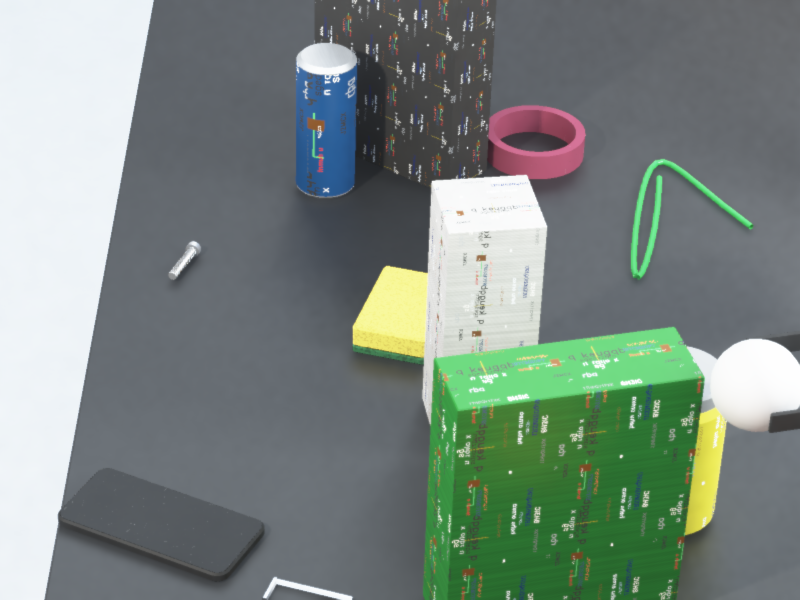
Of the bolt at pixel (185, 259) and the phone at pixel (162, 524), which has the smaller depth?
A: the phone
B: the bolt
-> A: the phone
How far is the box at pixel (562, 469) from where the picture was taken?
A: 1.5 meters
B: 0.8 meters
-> A: 1.5 meters
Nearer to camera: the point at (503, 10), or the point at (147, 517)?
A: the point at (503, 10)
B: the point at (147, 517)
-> B: the point at (147, 517)
